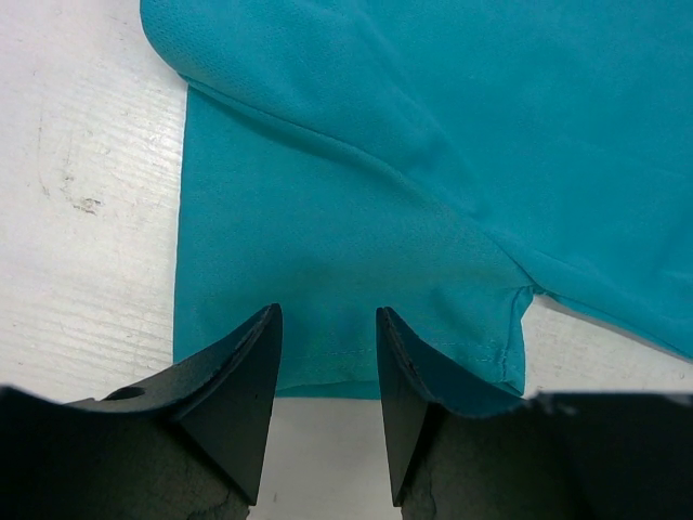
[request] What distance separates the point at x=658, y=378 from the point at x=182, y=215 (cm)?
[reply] Approximately 24.1 centimeters.
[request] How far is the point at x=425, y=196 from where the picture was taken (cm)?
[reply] Approximately 17.9 centimeters.
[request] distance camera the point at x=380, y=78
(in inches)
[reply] Approximately 6.7 inches.
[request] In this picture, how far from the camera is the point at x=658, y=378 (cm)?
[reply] Approximately 21.3 centimeters.
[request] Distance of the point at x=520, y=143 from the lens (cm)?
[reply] Approximately 19.4 centimeters.
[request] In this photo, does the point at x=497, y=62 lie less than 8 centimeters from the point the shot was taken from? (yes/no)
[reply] No.
